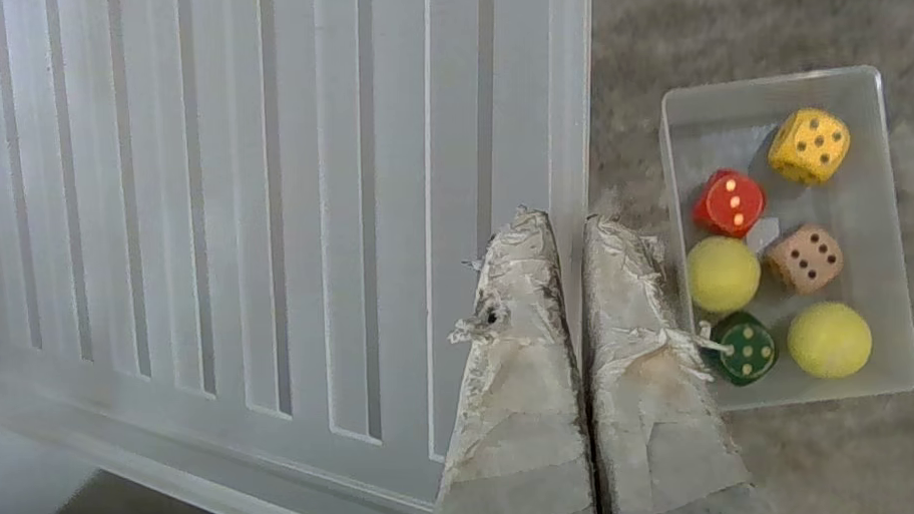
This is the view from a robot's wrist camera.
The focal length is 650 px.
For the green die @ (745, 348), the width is 0.058 metres.
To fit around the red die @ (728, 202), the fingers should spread 0.052 metres.
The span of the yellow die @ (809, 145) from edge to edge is 0.059 metres.
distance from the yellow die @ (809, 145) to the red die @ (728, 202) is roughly 0.084 metres
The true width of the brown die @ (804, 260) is 0.055 metres.
